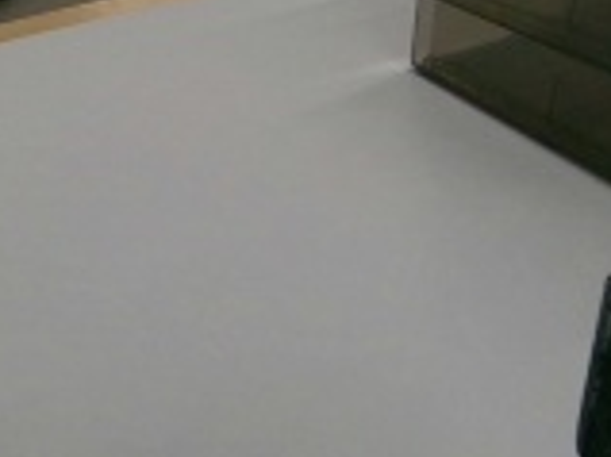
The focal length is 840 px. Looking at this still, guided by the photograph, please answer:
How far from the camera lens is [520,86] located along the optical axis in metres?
0.311

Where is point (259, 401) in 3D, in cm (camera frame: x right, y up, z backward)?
(-1.2, -4.3, -20.5)

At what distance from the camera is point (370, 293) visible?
0.242 metres

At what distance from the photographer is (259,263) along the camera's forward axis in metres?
0.251

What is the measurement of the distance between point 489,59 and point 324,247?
0.349ft

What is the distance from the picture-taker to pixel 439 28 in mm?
335

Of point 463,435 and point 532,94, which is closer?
point 463,435

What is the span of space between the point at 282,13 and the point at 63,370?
24.8cm

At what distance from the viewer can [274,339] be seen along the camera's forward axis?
8.80 inches

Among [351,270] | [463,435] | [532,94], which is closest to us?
[463,435]

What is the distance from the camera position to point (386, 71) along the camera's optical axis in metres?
0.358

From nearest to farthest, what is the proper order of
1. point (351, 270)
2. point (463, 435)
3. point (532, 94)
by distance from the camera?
point (463, 435), point (351, 270), point (532, 94)

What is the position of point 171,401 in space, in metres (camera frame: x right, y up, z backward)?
(-0.034, -0.043, -0.203)

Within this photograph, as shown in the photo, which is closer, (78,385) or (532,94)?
(78,385)

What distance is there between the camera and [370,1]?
42.0cm

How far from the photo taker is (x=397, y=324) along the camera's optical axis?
9.11 inches

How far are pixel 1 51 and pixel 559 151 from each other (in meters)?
0.240

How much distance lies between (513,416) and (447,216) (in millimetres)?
82

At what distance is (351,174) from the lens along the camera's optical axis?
0.293 m

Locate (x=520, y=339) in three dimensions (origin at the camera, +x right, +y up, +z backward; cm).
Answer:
(5.3, -2.9, -22.9)

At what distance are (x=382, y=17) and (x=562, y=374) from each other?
230mm

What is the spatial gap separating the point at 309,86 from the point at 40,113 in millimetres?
109
